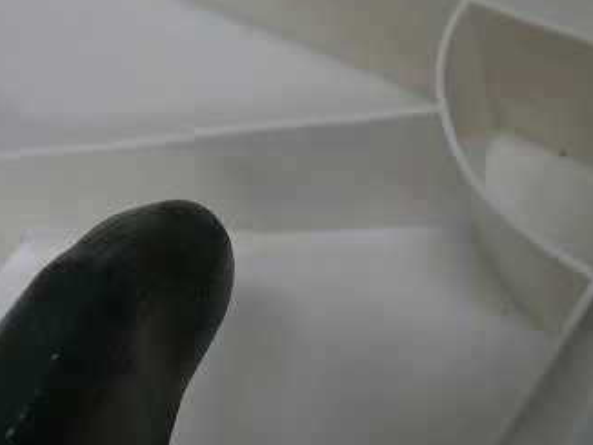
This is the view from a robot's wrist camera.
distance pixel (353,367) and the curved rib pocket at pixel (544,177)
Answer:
4.4 cm
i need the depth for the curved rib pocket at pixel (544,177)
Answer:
11.9 cm
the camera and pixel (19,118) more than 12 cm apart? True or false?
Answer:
True
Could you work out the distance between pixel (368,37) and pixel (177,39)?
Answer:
5.9 cm
